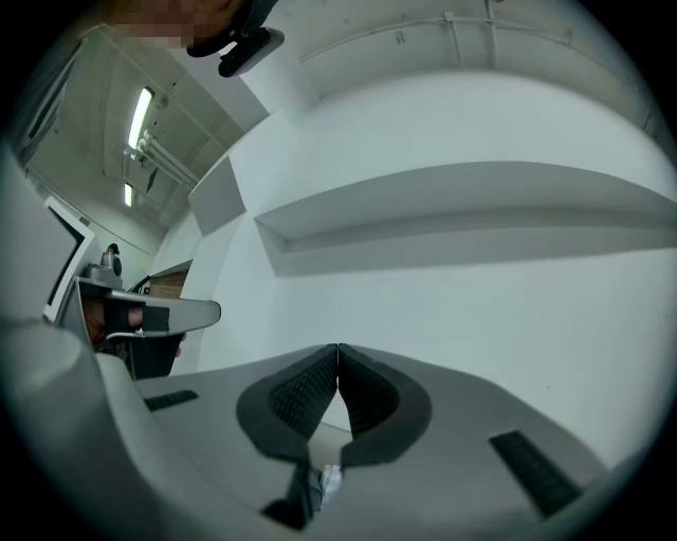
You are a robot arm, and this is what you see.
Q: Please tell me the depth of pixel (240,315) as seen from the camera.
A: around 40.1 centimeters
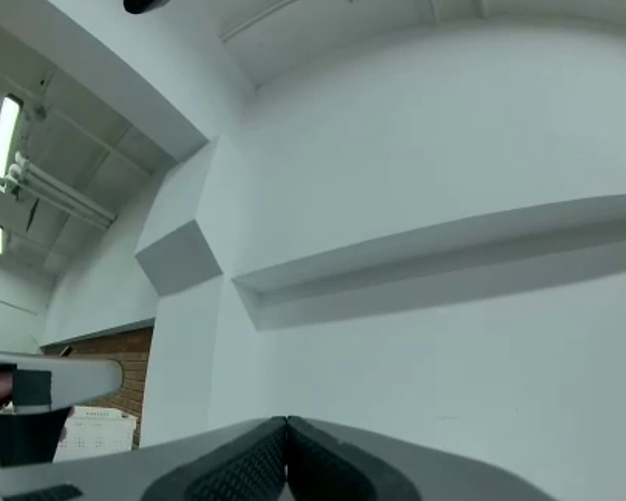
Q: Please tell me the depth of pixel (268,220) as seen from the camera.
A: around 78.5 centimeters
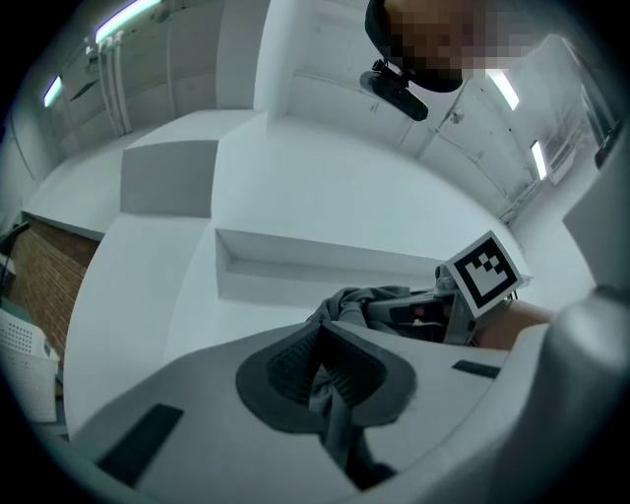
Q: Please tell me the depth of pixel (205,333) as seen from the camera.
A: around 29.9 centimeters
